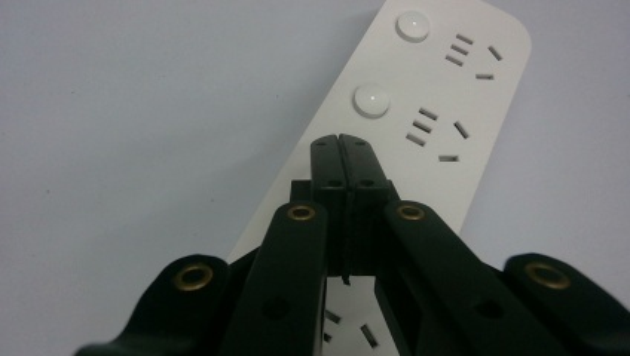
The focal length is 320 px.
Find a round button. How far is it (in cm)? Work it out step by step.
Position in the image: (412, 24)
Endpoints: (399, 19), (427, 33)
Size in pixels = √((427 − 399)² + (33 − 19)²) = 31 px
Physical size ≈ 1.4 cm
Depth = focal length × physical size ÷ size in pixels = 320 × 1.4 ÷ 31 = 14.5 cm
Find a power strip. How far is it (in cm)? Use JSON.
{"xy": [421, 94], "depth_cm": 13.1}
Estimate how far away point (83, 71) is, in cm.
15.9
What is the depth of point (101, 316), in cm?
12.8
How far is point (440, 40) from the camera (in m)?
0.140
